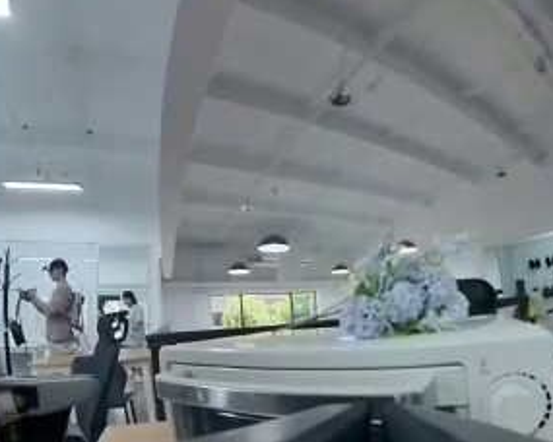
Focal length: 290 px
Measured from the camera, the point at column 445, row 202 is 5.87 m away.
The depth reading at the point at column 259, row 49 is 3.11 m.
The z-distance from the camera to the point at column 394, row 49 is 2.80 m.
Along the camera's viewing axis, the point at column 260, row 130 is 4.53 m out.
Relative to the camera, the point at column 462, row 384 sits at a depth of 0.16 m.
